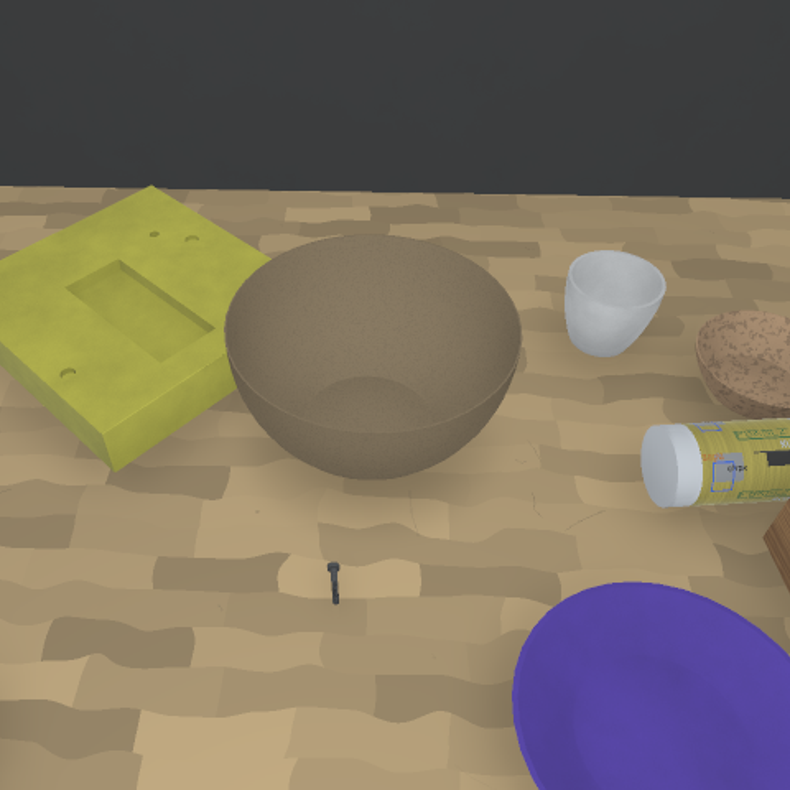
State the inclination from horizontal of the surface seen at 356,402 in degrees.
0
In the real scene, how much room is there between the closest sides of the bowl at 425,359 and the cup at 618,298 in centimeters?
8.3
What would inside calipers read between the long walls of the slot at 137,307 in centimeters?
5.0
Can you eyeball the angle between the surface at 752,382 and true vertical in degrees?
90
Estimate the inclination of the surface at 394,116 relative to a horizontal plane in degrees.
90
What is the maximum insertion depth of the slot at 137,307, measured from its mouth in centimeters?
1.1
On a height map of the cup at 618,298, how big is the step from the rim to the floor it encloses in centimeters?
5.6
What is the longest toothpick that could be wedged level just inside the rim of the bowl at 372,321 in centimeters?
18.0
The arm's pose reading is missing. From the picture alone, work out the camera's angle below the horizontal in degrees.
46
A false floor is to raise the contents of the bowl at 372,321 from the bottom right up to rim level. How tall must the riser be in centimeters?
9.4
